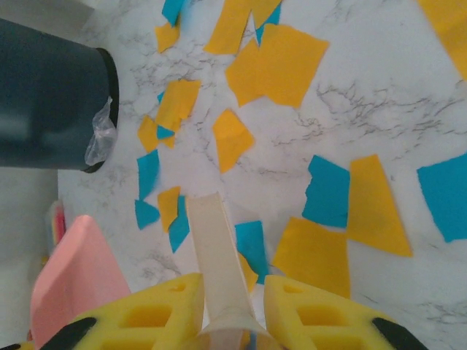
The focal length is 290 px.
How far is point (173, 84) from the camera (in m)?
0.356
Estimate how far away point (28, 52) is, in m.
0.390
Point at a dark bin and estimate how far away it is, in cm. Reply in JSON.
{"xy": [57, 80], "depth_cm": 41.0}
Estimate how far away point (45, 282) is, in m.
0.266
